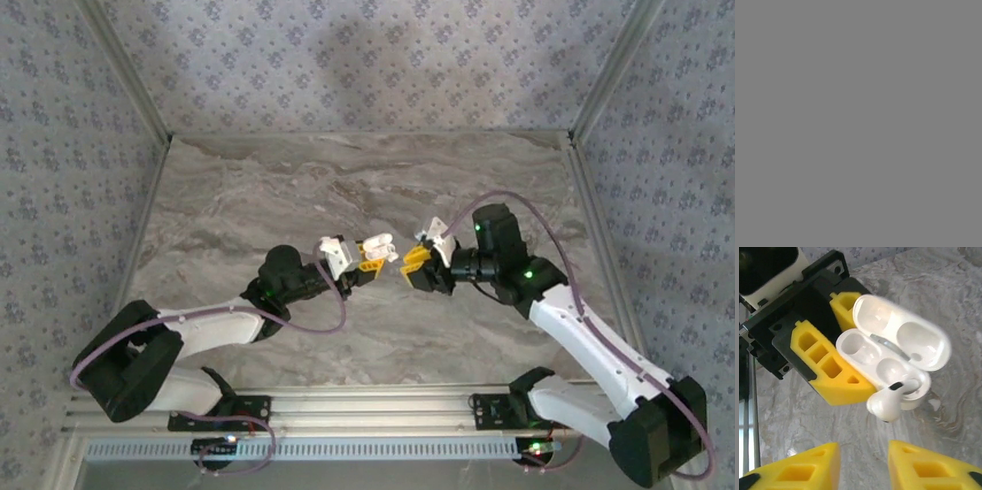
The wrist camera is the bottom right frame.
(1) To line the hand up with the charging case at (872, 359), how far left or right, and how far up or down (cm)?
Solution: 0.4 cm to the right, 3.2 cm up
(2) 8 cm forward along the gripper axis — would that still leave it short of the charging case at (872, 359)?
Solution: No
